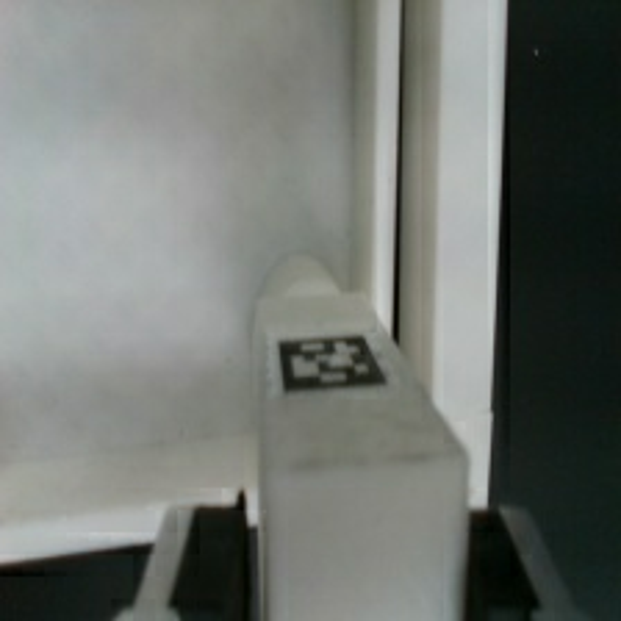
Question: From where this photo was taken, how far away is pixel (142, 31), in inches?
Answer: Around 5.3 inches.

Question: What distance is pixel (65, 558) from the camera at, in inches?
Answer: 6.0 inches, roughly.

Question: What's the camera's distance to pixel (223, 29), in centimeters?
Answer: Close to 14.0 centimeters.

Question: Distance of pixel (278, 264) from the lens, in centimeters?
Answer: Maybe 15.2 centimeters.

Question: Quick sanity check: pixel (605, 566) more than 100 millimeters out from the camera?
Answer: Yes

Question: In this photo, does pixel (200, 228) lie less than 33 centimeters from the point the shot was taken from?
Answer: Yes

